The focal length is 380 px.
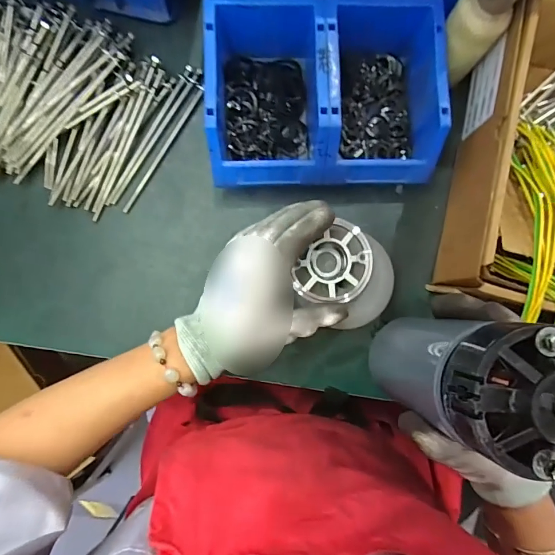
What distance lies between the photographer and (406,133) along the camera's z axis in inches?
15.66

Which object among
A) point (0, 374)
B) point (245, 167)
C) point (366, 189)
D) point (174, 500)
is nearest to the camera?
point (174, 500)

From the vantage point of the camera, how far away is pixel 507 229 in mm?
329

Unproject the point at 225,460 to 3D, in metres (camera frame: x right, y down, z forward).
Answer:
(-0.030, 0.107, 0.219)

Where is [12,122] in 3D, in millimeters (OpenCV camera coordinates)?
(-258, -151, 383)

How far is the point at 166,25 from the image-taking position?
41.0 centimetres

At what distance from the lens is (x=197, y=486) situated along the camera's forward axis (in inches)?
7.89

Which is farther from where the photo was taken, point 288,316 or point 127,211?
point 127,211

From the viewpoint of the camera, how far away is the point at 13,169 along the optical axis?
1.258 ft

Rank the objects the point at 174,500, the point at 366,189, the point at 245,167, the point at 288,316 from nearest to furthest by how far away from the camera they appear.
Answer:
the point at 174,500
the point at 288,316
the point at 245,167
the point at 366,189

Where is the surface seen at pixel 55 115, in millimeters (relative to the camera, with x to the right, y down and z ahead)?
(-222, -162, 391)

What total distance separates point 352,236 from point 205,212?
0.164m

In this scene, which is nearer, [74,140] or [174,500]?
[174,500]

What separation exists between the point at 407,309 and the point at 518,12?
27.5cm

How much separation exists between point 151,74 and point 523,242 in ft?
1.257

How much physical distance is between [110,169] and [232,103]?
5.54 inches

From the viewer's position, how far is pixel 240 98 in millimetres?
394

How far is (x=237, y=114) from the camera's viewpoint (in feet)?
1.288

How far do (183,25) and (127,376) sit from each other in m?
0.361

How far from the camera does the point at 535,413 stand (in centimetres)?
16.4

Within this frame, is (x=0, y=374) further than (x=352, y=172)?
Yes

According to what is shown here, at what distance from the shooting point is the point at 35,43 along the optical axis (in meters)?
0.383

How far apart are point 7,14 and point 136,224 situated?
232mm
